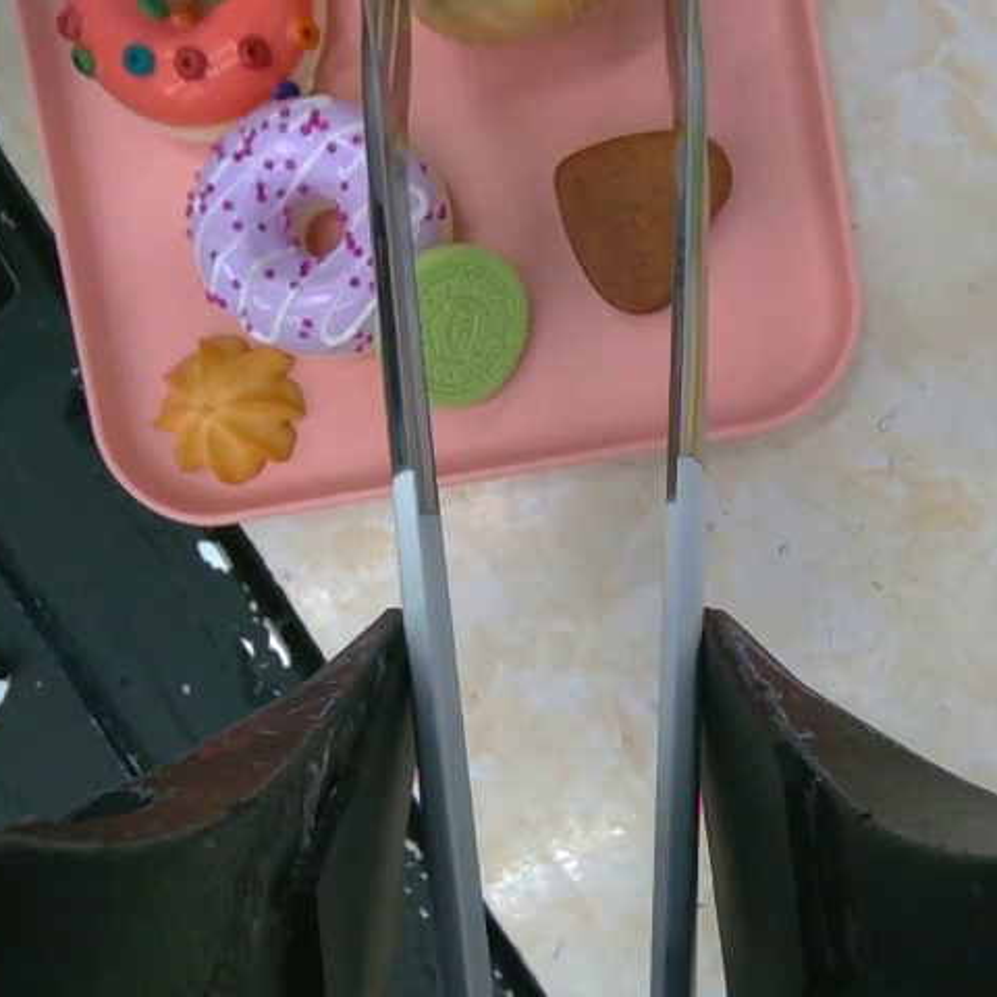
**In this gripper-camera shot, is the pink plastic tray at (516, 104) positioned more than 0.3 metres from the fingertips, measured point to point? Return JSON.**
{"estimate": false}

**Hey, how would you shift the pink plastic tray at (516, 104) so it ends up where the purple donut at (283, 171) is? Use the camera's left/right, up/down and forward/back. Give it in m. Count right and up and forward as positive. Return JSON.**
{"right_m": -0.058, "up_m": -0.028, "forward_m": -0.024}

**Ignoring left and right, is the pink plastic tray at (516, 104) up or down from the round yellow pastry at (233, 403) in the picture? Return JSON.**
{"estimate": "up"}

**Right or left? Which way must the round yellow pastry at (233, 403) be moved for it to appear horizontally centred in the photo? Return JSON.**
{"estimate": "right"}

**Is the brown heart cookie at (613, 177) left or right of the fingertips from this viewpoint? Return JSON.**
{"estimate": "right"}

